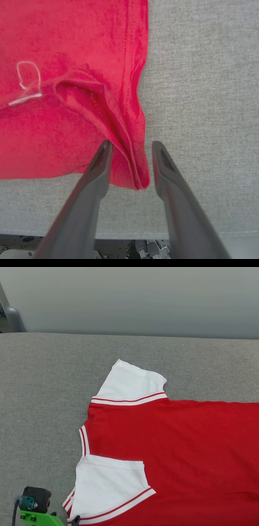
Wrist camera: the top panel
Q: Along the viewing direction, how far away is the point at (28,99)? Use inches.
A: 5.4
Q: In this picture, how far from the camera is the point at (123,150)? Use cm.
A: 12.7
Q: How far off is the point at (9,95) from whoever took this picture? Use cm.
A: 13.6
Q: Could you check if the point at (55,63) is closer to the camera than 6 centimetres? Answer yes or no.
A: no
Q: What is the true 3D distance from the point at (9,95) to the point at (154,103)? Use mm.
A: 114
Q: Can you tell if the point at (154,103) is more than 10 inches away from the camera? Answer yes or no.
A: no
